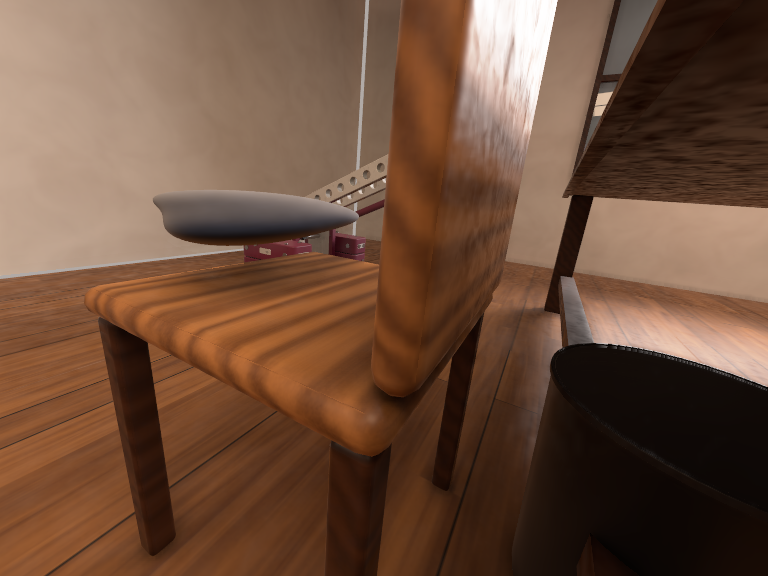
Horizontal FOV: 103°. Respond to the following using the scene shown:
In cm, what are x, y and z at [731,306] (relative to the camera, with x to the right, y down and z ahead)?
(281.9, 15.0, 246.4)

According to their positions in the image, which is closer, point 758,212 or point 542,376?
point 542,376

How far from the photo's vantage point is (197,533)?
53.9 centimetres

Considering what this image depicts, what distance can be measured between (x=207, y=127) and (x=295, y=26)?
4.950ft

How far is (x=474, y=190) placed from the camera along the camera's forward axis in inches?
8.84

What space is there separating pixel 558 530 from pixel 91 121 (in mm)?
2885

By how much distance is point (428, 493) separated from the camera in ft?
2.135

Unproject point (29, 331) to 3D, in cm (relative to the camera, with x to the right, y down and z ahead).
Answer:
(-134.5, 16.5, 115.2)

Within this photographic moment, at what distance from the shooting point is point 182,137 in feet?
7.742

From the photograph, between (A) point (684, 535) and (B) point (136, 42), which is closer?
(A) point (684, 535)

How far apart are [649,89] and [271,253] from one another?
113.9cm

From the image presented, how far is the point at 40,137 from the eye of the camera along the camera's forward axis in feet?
5.672

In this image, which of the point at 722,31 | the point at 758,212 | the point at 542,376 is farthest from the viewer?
the point at 758,212

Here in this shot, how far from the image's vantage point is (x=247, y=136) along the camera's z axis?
9.289ft

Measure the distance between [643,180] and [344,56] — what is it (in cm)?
400.9

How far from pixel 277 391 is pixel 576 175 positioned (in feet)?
2.877

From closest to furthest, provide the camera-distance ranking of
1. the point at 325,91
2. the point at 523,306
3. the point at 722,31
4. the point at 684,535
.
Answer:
1. the point at 722,31
2. the point at 684,535
3. the point at 523,306
4. the point at 325,91

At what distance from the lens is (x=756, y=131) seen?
0.362m

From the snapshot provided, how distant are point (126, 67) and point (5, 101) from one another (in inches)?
26.71

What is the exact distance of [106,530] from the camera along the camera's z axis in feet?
1.742

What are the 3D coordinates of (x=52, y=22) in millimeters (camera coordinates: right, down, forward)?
(-1835, -1469, 1681)

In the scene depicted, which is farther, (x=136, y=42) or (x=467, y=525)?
(x=136, y=42)

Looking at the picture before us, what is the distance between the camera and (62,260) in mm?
1913
